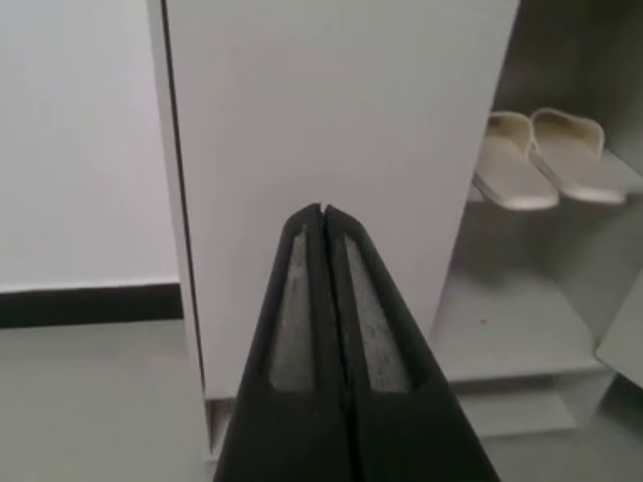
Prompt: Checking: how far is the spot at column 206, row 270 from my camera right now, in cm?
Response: approximately 41.7 cm

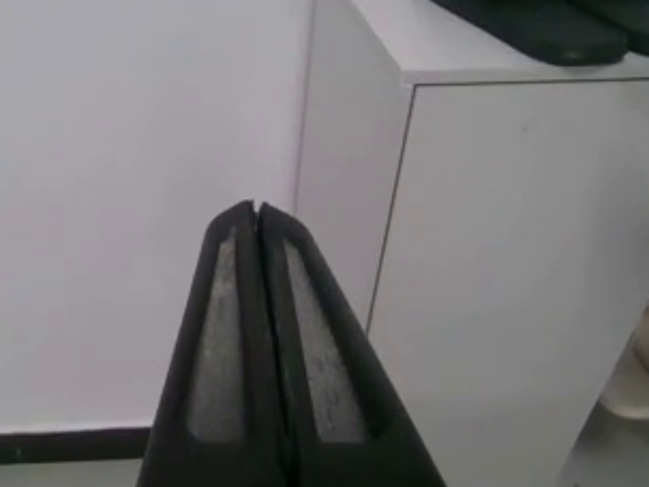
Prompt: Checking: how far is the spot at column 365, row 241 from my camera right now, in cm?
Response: approximately 50.4 cm

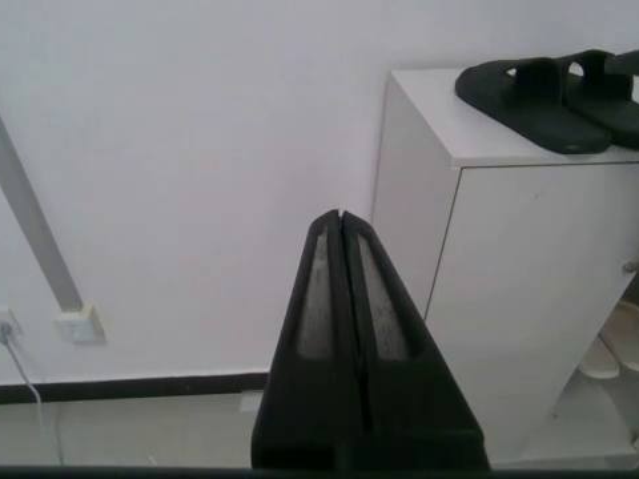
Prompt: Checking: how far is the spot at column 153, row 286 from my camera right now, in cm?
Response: approximately 72.2 cm

